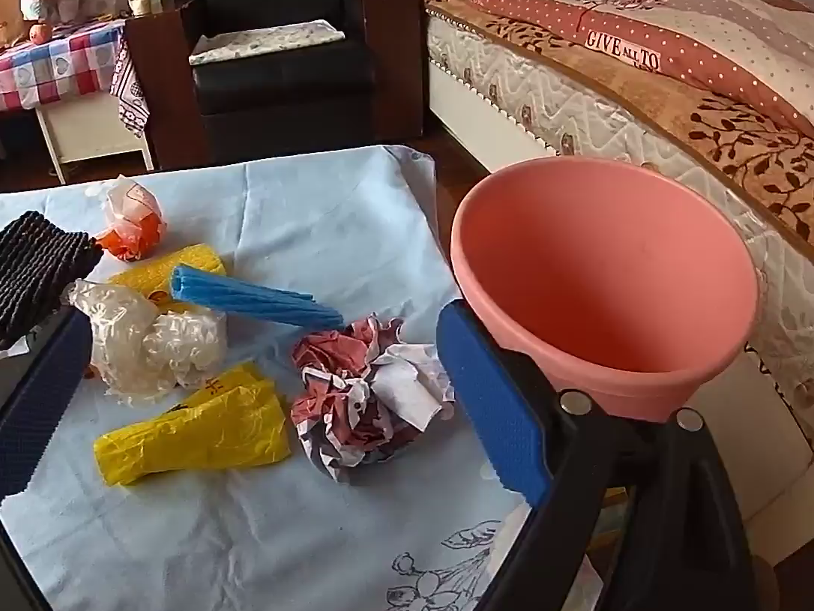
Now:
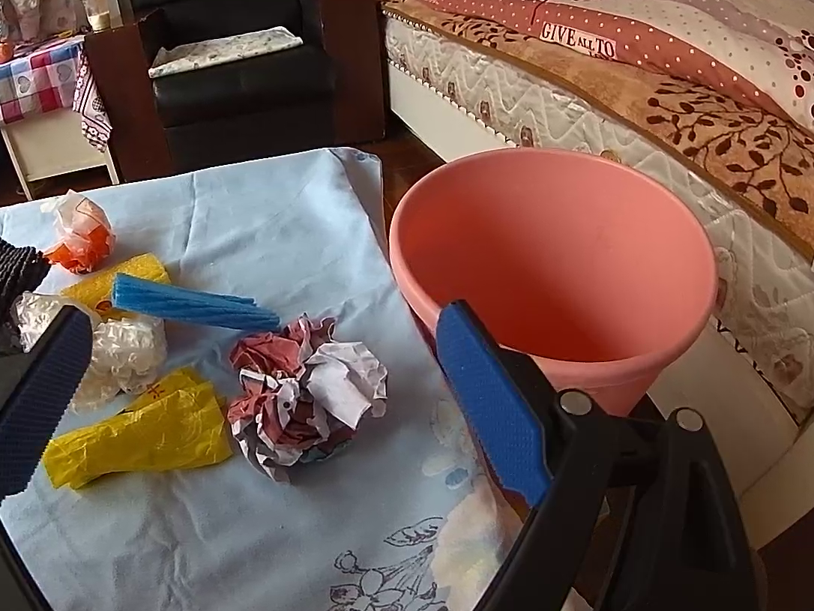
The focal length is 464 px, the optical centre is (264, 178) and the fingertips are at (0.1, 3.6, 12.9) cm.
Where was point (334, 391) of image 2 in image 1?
[402, 392]
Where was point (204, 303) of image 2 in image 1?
[268, 298]
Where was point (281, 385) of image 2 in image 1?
[350, 385]
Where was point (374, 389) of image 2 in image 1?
[443, 392]
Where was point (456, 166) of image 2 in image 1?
[513, 170]
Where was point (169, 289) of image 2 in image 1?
[231, 282]
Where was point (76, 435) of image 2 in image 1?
[131, 430]
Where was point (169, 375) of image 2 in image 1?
[229, 371]
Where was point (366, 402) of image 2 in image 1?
[436, 404]
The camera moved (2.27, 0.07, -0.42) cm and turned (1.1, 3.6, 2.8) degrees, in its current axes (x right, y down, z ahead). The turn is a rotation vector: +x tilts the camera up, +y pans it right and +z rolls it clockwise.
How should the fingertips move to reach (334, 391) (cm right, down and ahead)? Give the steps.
In image 1: (402, 392)
Lens distortion: too large to triangulate
Depth by eye: about 18.1 cm
Right of the camera: about 3.0 cm
Down from the camera: about 9.1 cm
Offset = (right, down, depth) - fingertips = (3.0, 9.1, 18.1) - (0.1, 3.6, 12.9) = (2.9, 5.5, 5.2) cm
Between the fingers? no
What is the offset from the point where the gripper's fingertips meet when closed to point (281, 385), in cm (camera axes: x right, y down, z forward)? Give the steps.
In image 1: (350, 385)
Lens distortion: too large to triangulate
Depth by eye: about 18.8 cm
Right of the camera: about 0.7 cm
Down from the camera: about 9.0 cm
Offset = (right, down, depth) - fingertips = (0.7, 9.0, 18.8) - (0.1, 3.6, 12.9) = (0.6, 5.4, 5.9) cm
Between the fingers? no
